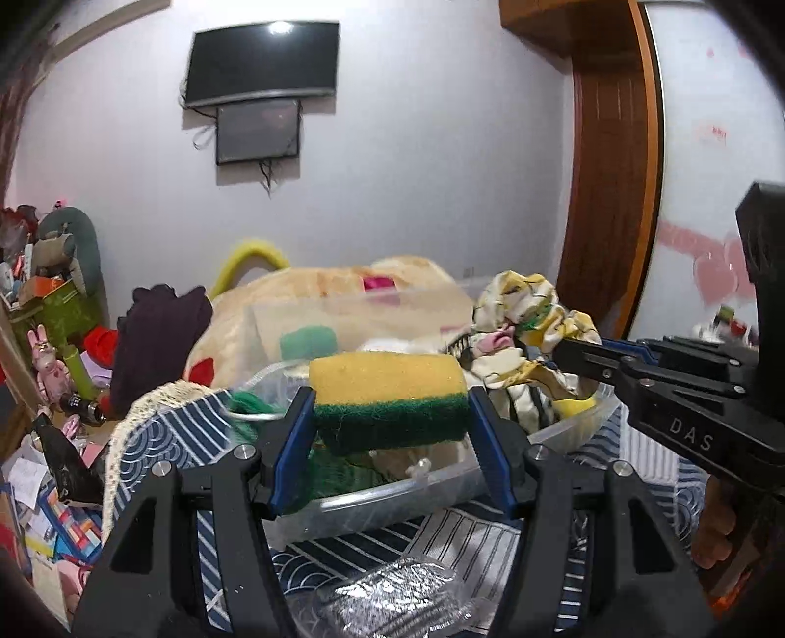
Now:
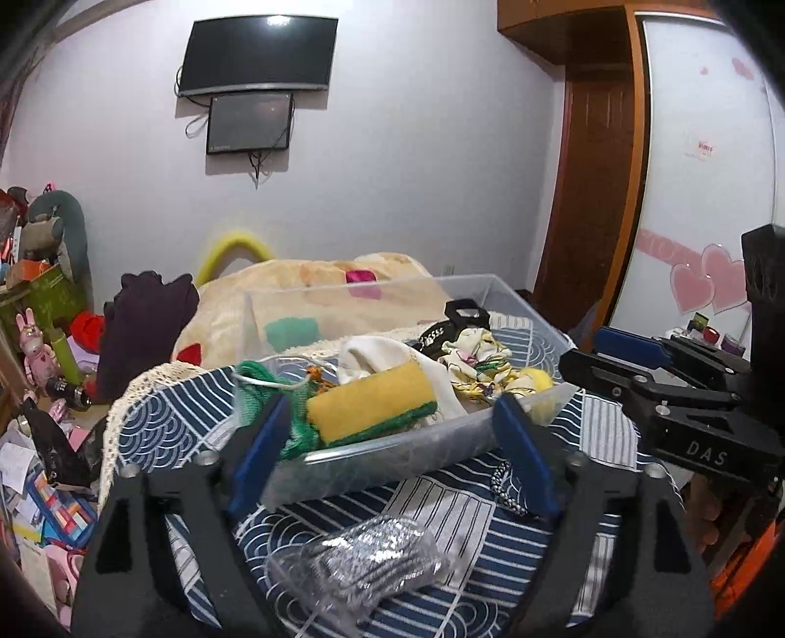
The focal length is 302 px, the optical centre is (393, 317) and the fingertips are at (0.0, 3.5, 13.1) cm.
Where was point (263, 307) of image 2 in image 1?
[277, 319]
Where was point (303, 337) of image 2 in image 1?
[321, 348]
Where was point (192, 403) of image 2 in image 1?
[195, 428]
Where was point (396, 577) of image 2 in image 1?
[419, 627]
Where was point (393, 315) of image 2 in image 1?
[414, 322]
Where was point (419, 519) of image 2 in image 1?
[445, 561]
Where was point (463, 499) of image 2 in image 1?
[495, 533]
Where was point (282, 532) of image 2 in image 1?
[292, 572]
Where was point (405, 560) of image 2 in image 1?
[430, 608]
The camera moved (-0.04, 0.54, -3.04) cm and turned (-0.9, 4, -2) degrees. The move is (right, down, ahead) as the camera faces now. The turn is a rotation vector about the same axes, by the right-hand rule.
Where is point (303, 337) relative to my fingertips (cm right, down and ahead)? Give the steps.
Same point in image 1: (321, 348)
Lens distortion: too large to triangulate
Estimated depth ~ 27.8 cm
Right of the camera ~ -8.5 cm
Down from the camera ~ 1.9 cm
From the fingertips = (right, down, depth) - fingertips = (-8.5, 1.9, 27.8) - (0.0, 3.5, 13.1) = (-8.5, -1.6, 14.7) cm
Would closing now pinch that exact spot? no
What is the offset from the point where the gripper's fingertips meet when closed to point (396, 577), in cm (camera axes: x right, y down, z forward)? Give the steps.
Same point in image 1: (419, 627)
Lens distortion: too large to triangulate
Estimated depth ~ 11.2 cm
Right of the camera ~ 0.2 cm
Down from the camera ~ 13.3 cm
From the fingertips = (right, down, depth) - fingertips = (0.2, 13.3, 11.2) - (0.0, 3.5, 13.1) = (0.2, 9.8, -1.9) cm
Would closing now pinch that exact spot? no
